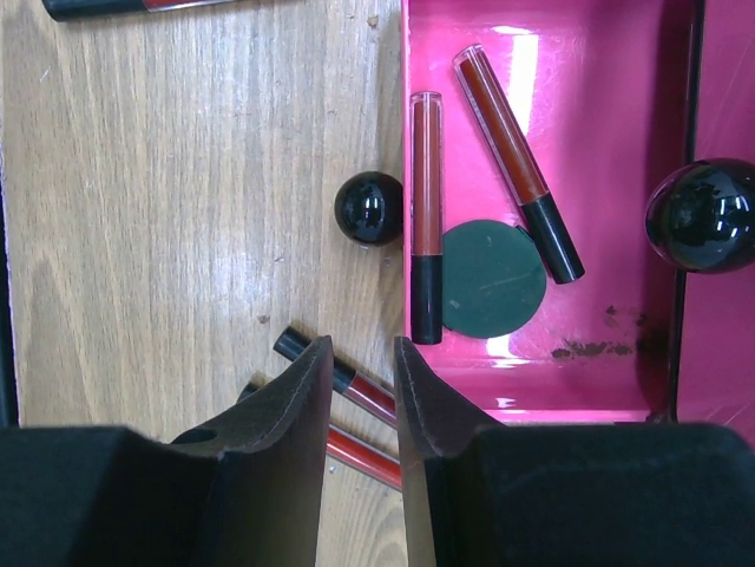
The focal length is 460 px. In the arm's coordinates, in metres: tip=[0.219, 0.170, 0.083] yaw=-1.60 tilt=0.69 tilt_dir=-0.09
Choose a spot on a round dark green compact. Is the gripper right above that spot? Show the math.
Round dark green compact: at (493, 272)
Where the gripper would land: (359, 301)
Gap right in the image ≈ 0.058 m
Gap up in the image ≈ 0.016 m
Image right, in the arm's axes = (cos(yaw), sin(yaw)) = (cos(-1.60), sin(-1.60)) = (-0.029, -1.000)
Image up, in the arm's axes = (-sin(yaw), cos(yaw)) = (1.000, -0.029)
Move = gap right · image right + gap up · image up = 0.058 · (-0.029, -1.000) + 0.016 · (1.000, -0.029) = (0.014, -0.058) m
New position = tip + move = (0.219, 0.170) + (0.014, -0.058) = (0.233, 0.112) m
Distance to move = √(0.014² + (-0.058)²) = 0.060 m
Lined up (within 0.02 m)? 0.060 ≥ 0.02, so no
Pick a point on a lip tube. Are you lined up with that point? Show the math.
Lip tube: at (507, 142)
Where the gripper would land: (359, 301)
Gap right in the image ≈ 0.061 m
Gap up in the image ≈ 0.069 m
Image right, in the arm's axes = (cos(yaw), sin(yaw)) = (cos(-1.60), sin(-1.60)) = (-0.029, -1.000)
Image up, in the arm's axes = (-sin(yaw), cos(yaw)) = (1.000, -0.029)
Move = gap right · image right + gap up · image up = 0.061 · (-0.029, -1.000) + 0.069 · (1.000, -0.029) = (0.067, -0.063) m
New position = tip + move = (0.219, 0.170) + (0.067, -0.063) = (0.286, 0.107) m
Distance to move = √(0.067² + (-0.063)²) = 0.092 m
Lined up (within 0.02 m)? 0.092 ≥ 0.02, so no
